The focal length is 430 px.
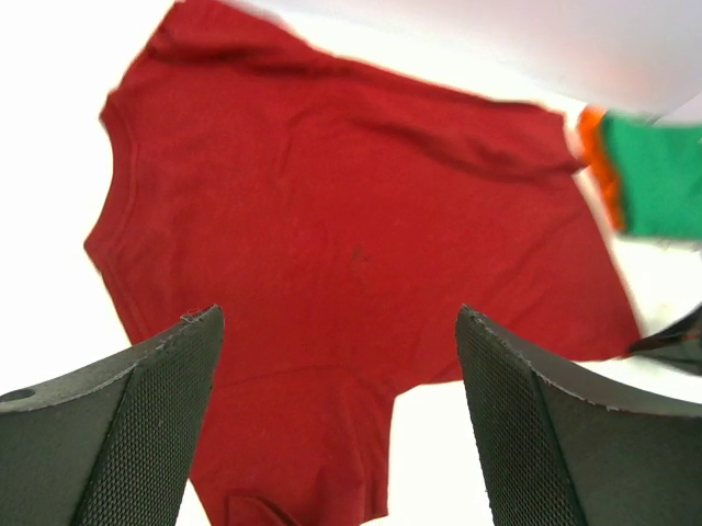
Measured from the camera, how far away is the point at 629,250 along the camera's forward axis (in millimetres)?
640

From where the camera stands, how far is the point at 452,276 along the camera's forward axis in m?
0.503

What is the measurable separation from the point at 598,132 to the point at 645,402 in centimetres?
71.7

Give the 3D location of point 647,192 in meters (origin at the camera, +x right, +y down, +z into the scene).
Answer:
(0.425, -0.109, 0.621)

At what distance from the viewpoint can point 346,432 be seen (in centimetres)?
38.9

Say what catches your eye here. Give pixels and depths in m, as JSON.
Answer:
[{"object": "orange t-shirt", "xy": [598, 152], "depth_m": 0.658}]

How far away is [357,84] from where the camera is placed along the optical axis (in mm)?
557

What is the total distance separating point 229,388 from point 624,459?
35.7 centimetres

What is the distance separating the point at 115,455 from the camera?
0.080m

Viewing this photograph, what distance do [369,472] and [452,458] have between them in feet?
0.303

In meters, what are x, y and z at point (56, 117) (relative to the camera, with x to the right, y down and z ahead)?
(-0.286, -0.141, 0.400)

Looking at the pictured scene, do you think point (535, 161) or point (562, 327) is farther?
point (535, 161)

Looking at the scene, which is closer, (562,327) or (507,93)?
(562,327)

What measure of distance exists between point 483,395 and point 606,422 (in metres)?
0.049

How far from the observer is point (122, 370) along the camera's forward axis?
0.283 feet

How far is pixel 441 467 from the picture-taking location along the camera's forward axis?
41.6 cm

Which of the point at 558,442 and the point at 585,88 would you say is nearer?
the point at 558,442

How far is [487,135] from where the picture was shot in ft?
1.964
